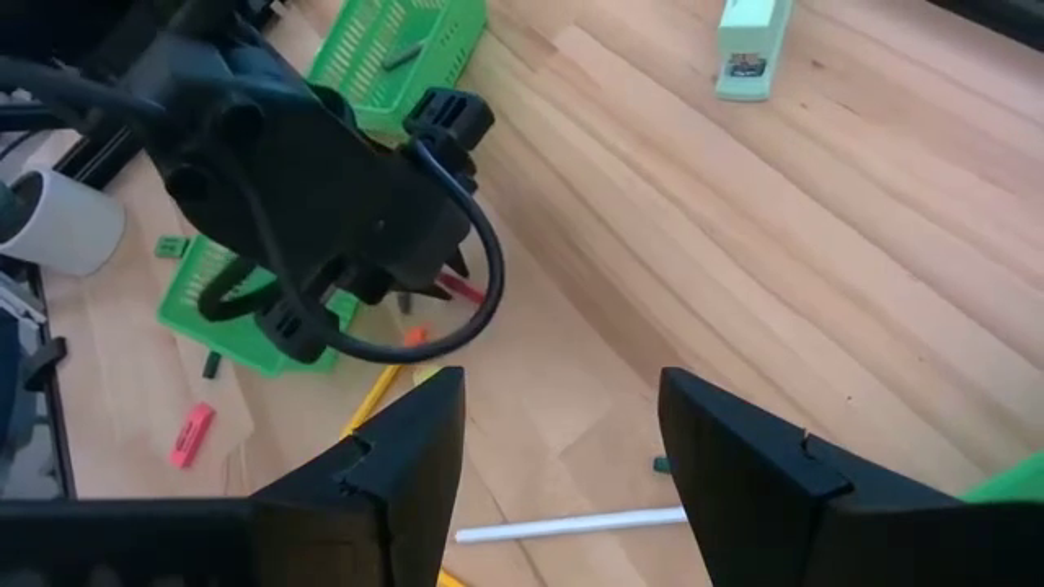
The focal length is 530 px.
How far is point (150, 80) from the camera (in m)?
0.164
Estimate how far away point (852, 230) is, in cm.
28.8
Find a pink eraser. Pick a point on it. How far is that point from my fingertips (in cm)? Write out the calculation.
Where the fingertips would meet: at (568, 388), depth ≈ 10.9 cm
Pink eraser: at (198, 423), depth ≈ 42.6 cm
Ahead = object depth - fingertip depth = 42.6 - 10.9 = 31.7 cm
Right of the fingertips ≈ -26.8 cm
Down from the fingertips ≈ 8.3 cm
Straight-line distance = √(ahead² + right² + down²) = √(31.7² + (-26.8)² + 8.3²) = 42.3 cm
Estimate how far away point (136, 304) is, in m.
0.519
